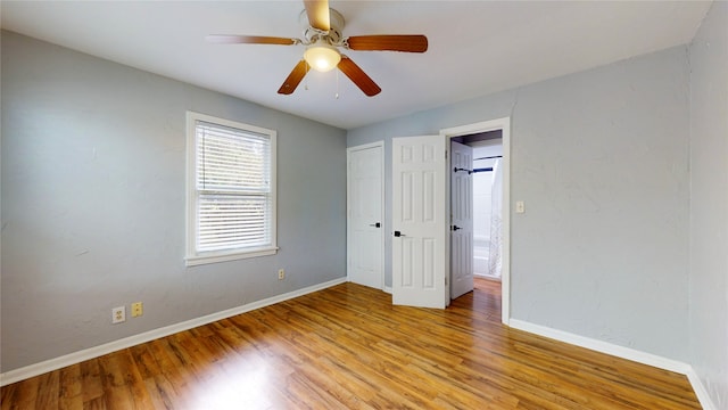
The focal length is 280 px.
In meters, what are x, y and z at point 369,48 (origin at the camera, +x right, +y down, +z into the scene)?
(0.03, -0.89, 1.59)

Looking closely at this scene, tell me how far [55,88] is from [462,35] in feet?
9.81

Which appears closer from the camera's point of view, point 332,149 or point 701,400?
point 701,400

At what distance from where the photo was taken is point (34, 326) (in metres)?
1.99

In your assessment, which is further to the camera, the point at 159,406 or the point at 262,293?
the point at 262,293

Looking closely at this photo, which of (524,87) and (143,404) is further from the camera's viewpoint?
(524,87)

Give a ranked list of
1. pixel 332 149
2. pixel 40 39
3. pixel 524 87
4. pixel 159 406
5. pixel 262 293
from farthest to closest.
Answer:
pixel 332 149 > pixel 262 293 > pixel 524 87 > pixel 40 39 > pixel 159 406

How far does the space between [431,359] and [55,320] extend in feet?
9.31

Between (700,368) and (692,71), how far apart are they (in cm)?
200

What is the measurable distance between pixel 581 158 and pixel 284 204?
3143 millimetres

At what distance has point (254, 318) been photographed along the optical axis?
2.98 metres

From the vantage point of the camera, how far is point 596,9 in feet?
5.48

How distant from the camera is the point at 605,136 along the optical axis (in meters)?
2.32

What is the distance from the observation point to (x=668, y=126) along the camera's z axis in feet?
6.82

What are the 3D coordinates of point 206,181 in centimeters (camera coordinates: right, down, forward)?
(-161, -24, 285)

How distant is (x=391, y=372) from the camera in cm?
201

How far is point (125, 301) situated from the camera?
7.77 feet

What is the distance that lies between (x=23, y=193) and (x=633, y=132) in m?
4.54

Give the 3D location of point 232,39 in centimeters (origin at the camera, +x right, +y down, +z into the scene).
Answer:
(-74, -93, 157)

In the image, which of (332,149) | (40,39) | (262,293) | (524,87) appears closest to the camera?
(40,39)

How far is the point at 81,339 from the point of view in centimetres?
216

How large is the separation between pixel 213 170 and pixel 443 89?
251cm

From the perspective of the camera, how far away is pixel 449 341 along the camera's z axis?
2.47 m
